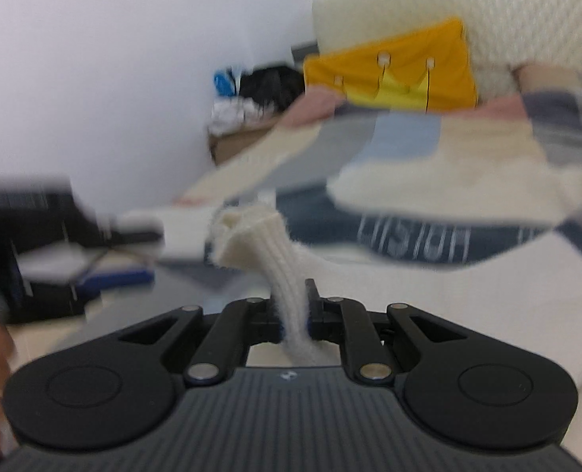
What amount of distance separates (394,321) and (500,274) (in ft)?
0.649

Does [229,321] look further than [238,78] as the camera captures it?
No

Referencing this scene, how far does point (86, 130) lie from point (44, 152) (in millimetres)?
189

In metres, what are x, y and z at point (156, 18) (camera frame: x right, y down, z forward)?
(-0.605, -0.956, 0.931)

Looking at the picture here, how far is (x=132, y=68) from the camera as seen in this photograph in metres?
0.935

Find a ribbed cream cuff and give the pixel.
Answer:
(270, 245)

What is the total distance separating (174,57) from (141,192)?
2.065 feet

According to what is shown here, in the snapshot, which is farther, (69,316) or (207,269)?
(207,269)

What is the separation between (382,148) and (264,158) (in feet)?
1.010

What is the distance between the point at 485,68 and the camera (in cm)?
71.6

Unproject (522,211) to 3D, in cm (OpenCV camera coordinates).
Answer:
(30.7, -2.7, 29.9)

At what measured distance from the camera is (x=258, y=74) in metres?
1.216

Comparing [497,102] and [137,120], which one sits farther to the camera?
[137,120]

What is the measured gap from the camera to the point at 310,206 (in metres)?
0.413

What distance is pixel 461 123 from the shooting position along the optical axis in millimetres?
605

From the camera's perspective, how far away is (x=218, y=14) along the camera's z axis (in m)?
1.159

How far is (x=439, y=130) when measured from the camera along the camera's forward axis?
0.609m

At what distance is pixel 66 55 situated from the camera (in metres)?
0.706
